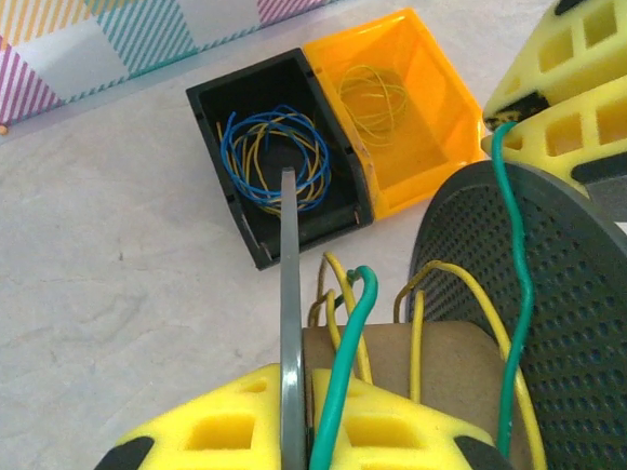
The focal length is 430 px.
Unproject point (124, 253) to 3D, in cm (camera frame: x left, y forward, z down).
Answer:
(19.6, 43.4, 1.9)

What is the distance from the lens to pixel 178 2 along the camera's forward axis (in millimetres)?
457

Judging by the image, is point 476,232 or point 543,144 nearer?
point 543,144

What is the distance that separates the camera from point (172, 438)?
0.205 feet

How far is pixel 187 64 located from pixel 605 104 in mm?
508

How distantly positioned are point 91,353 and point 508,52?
564mm

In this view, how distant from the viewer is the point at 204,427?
0.223ft

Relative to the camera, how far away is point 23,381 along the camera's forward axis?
1.304ft

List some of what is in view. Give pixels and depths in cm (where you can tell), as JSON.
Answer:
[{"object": "thin yellow-green coil", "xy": [376, 92], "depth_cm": 47.4}, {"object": "teal-green cable", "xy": [518, 263]}, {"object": "cardboard core", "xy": [447, 365]}, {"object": "yellow bin", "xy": [447, 101], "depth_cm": 42.0}, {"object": "black bin", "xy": [211, 98], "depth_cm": 40.8}]

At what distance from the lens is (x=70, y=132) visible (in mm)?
477

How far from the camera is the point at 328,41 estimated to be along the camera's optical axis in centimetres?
41.4

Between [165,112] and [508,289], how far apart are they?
1.463ft

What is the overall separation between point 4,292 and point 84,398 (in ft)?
0.467

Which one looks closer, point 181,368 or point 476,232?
point 476,232

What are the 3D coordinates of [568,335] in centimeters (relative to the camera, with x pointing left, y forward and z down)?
(-6.5, 10.9, 2.6)

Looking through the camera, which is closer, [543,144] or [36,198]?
[543,144]

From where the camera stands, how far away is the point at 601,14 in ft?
0.379

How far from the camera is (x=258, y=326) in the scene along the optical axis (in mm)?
411
